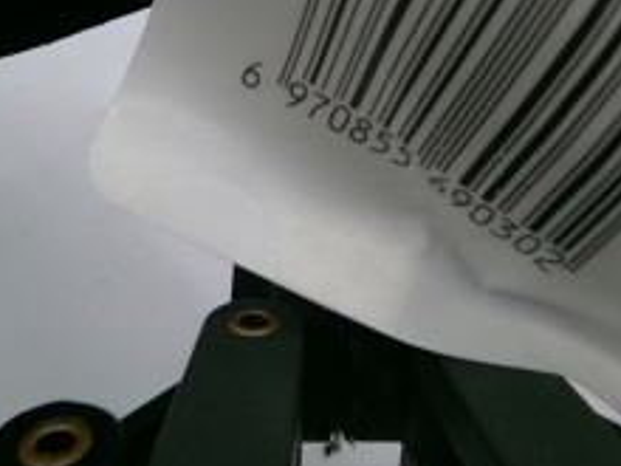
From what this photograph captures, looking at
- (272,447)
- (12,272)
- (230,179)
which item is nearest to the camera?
(272,447)

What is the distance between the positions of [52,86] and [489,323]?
0.968 ft

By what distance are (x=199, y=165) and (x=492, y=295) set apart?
0.132 ft

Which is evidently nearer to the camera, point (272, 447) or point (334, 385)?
point (272, 447)

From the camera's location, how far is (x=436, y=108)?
69mm

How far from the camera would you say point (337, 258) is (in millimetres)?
79

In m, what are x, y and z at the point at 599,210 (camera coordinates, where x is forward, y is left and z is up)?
(0.071, -0.032, 0.003)

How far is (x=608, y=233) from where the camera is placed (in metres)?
0.07

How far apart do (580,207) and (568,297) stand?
0.01 metres

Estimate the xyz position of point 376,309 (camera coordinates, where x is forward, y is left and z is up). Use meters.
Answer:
(0.078, -0.008, -0.009)

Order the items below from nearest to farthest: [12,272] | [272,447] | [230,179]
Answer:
1. [272,447]
2. [230,179]
3. [12,272]

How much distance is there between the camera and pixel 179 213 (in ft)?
0.25

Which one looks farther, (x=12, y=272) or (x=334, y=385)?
(x=12, y=272)

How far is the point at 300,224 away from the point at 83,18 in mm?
345

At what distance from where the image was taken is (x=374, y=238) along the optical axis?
0.08m

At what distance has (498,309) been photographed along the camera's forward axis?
7.7 centimetres

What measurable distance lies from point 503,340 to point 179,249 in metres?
0.17

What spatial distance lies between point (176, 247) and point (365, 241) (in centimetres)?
16.8

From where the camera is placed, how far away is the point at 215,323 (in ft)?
0.25

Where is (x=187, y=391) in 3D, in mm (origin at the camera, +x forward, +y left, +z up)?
(65, 13, -16)

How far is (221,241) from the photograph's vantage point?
78 millimetres

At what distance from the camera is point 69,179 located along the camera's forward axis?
0.26 m

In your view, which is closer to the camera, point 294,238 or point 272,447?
point 272,447
